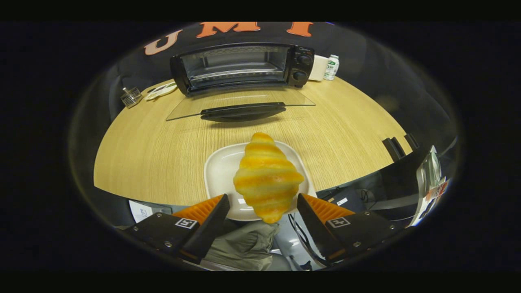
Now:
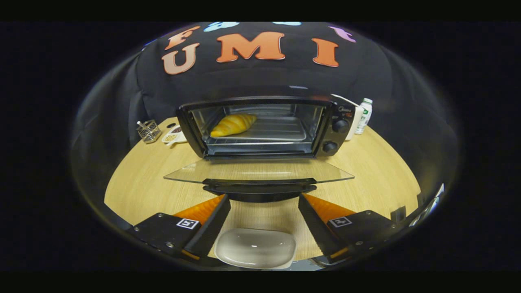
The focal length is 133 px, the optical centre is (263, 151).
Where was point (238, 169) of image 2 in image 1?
[220, 95]
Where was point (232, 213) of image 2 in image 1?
[219, 126]
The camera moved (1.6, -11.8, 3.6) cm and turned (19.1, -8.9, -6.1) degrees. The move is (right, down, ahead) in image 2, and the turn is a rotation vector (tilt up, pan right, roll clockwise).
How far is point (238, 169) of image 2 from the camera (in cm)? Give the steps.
In image 1: (220, 95)
Lens distortion: too large to triangulate
Depth by eye ≈ 33.3 cm
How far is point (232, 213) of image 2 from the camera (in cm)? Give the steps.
In image 1: (219, 126)
Lens distortion: too large to triangulate
Depth by eye ≈ 23.0 cm
